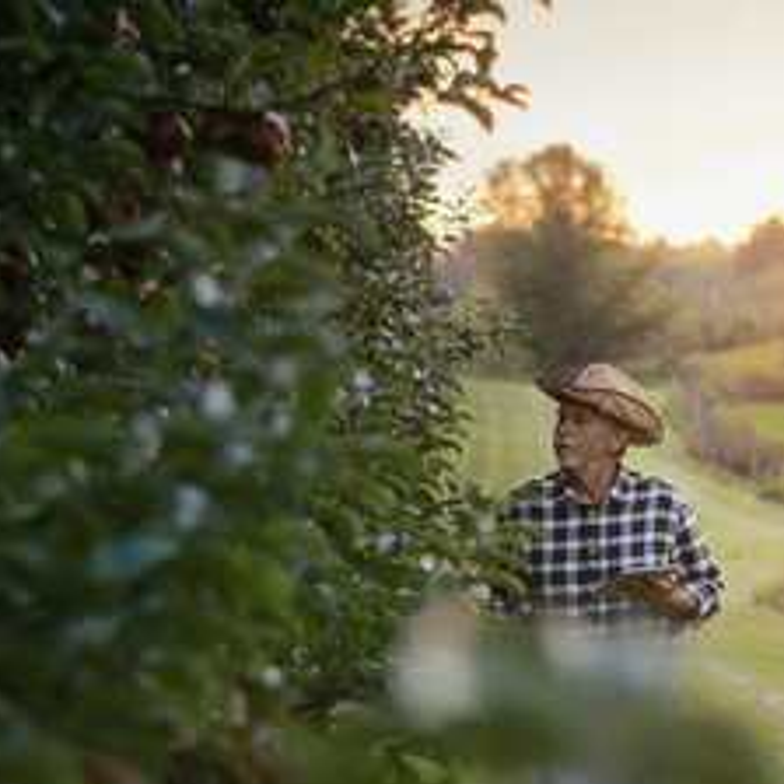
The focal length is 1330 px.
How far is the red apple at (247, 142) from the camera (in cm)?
151.5
